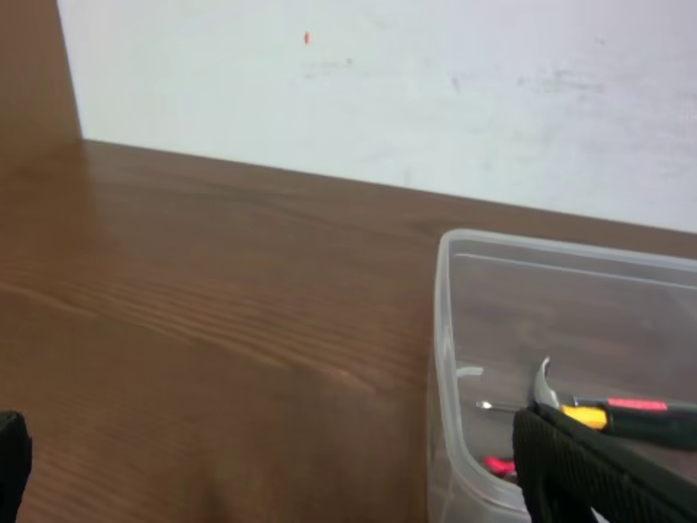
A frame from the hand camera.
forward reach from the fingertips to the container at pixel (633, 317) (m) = 0.184
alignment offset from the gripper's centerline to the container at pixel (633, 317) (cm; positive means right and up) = 22.4, -9.1
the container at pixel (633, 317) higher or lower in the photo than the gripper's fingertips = higher
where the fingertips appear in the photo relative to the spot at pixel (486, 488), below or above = above
